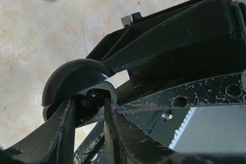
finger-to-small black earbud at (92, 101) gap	6 mm
